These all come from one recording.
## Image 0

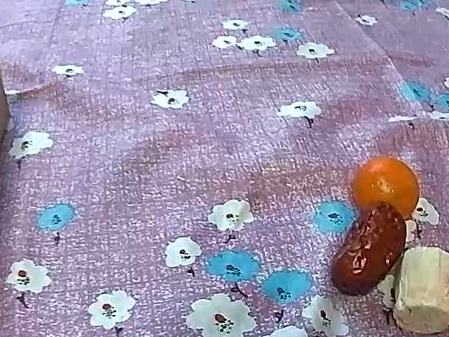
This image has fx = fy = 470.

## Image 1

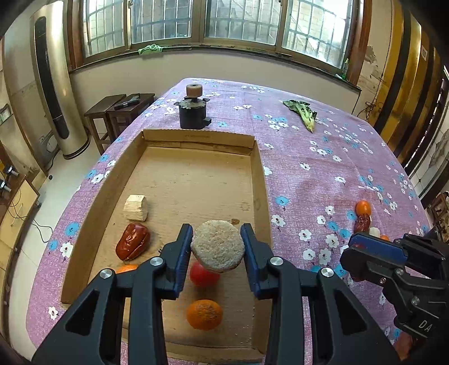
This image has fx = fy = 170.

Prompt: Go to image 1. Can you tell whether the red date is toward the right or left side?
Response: Left

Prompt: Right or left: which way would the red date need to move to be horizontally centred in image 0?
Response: Left

